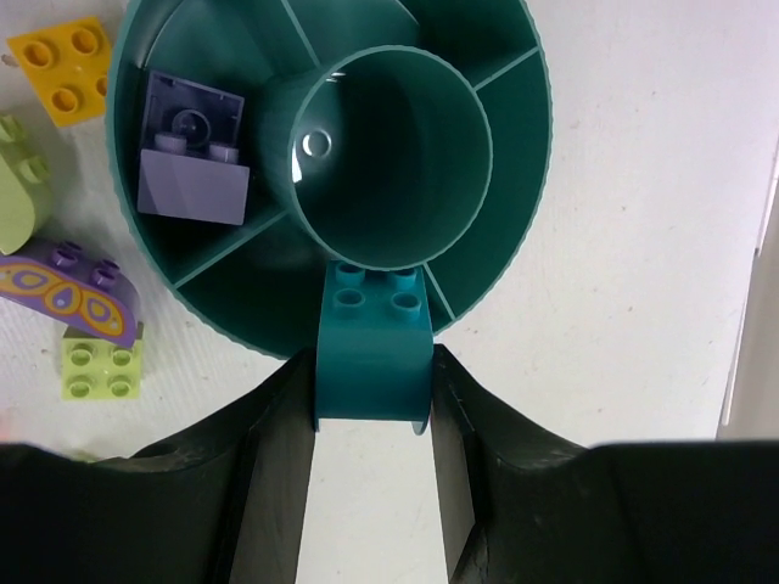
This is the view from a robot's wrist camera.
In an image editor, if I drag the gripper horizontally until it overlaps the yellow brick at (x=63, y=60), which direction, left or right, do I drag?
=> left
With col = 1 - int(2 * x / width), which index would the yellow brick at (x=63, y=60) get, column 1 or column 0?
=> column 1
